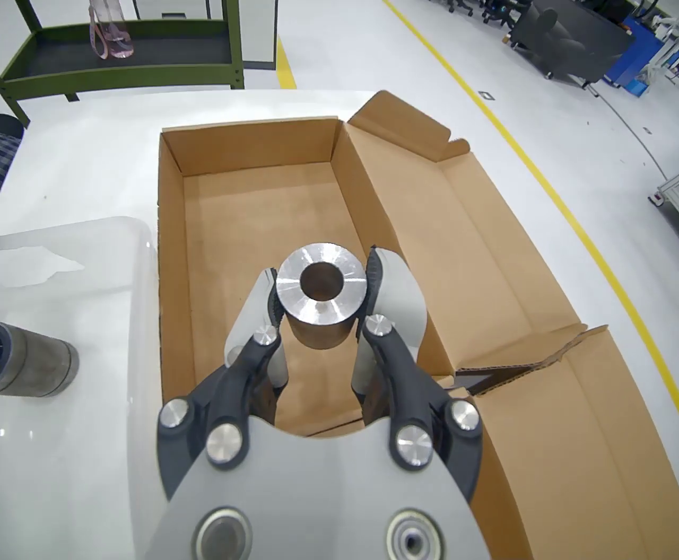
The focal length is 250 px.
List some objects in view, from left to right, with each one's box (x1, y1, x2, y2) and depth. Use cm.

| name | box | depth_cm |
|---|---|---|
| green metal cart | [0, 0, 244, 126] | 78.8 |
| pink water bottle | [89, 0, 134, 59] | 66.8 |
| open cardboard box | [159, 92, 679, 559] | 21.1 |
| gray metal cylinder | [387, 510, 443, 560] | 4.4 |

